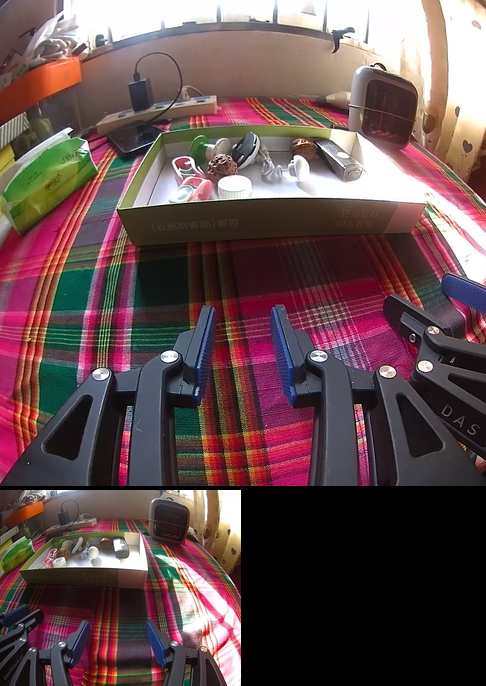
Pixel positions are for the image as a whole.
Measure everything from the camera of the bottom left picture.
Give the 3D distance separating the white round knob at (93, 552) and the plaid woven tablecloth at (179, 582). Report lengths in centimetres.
Somewhere around 16.9 cm.

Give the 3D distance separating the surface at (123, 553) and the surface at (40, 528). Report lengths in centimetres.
Somewhere around 62.5 cm.

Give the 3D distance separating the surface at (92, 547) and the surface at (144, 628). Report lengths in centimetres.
Somewhere around 17.0 cm.

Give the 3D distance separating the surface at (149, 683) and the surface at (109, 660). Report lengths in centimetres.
Somewhere around 5.0 cm.

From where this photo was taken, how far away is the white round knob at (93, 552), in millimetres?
Around 198 mm.

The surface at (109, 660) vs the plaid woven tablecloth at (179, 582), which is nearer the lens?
The surface at (109, 660) is closer.

